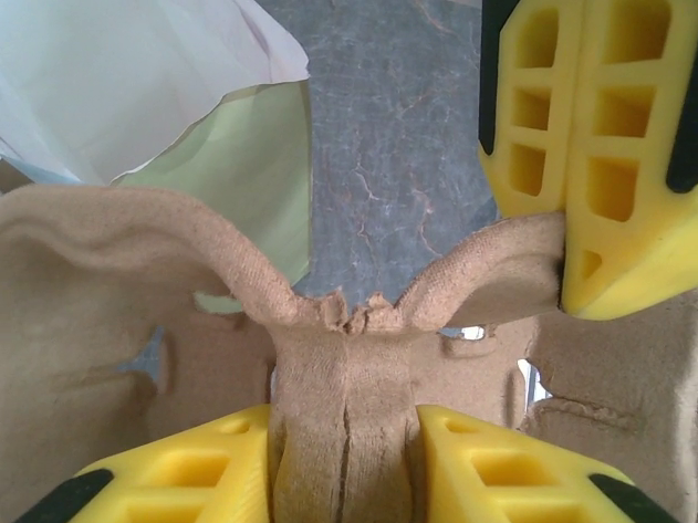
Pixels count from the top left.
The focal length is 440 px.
Depth reading at the spot at (596, 64)?
A. 7.3 cm B. 10.6 cm C. 15.3 cm D. 5.1 cm
=> A. 7.3 cm
Need depth of the spot at (105, 362) from the camera.
A. 11.6 cm B. 7.9 cm C. 17.2 cm
=> A. 11.6 cm
What is the direct line distance between the spot at (94, 442) and the spot at (288, 290)?
A. 8.8 cm B. 5.9 cm
=> A. 8.8 cm
i need the depth for the spot at (288, 290)
A. 12.3 cm B. 7.1 cm
=> B. 7.1 cm
How far does the spot at (94, 442) lie from the point of view of this shot?
A. 11.7 cm B. 5.7 cm C. 2.7 cm D. 1.3 cm
=> A. 11.7 cm
Tell me the distance from the viewpoint to the spot at (492, 234).
A. 8.0 cm B. 14.3 cm
=> A. 8.0 cm
Measure the spot at (492, 234) to the spot at (105, 362), straight line.
A. 21.5 cm B. 10.5 cm
=> B. 10.5 cm
